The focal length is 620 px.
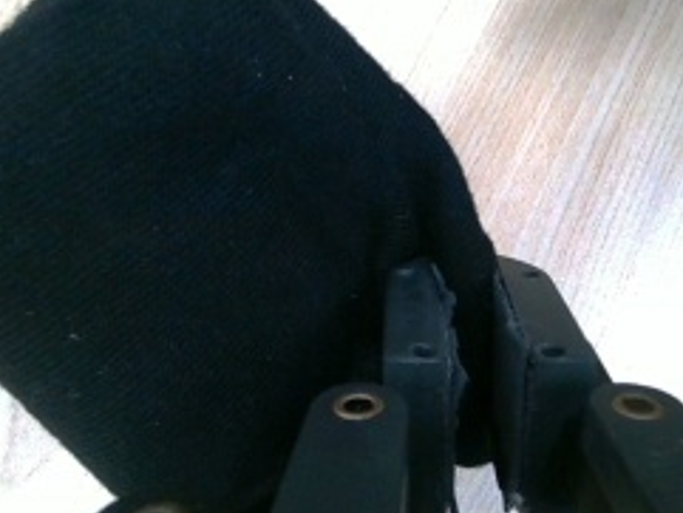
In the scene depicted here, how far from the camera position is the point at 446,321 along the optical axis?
0.09 meters

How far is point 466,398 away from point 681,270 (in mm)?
70

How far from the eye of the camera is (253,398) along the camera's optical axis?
0.297 ft

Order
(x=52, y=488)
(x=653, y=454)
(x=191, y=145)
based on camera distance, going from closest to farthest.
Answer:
(x=653, y=454) → (x=191, y=145) → (x=52, y=488)

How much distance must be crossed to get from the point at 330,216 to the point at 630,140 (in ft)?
0.27

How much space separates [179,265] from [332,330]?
0.080 ft

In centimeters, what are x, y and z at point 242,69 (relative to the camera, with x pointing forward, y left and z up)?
(8.2, 1.3, 2.4)

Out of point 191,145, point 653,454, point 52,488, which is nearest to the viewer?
point 653,454

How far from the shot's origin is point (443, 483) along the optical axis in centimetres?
7.9

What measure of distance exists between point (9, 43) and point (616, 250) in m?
0.12

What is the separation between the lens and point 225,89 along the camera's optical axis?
82mm

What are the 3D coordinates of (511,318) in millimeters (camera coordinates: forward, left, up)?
(82, -23, -9)

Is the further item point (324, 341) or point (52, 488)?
point (52, 488)

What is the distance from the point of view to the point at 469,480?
12.4 cm

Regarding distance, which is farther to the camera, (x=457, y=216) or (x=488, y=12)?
(x=488, y=12)

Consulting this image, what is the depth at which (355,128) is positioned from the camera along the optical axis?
90mm

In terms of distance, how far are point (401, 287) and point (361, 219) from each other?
1.2 centimetres

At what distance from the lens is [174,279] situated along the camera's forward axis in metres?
0.09

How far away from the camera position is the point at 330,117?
8.7cm

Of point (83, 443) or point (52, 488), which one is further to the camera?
point (52, 488)

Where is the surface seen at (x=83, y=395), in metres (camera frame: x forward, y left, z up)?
(0.085, 0.034, -0.019)

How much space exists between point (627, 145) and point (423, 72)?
0.161 ft

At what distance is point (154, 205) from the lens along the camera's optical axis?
0.271 ft
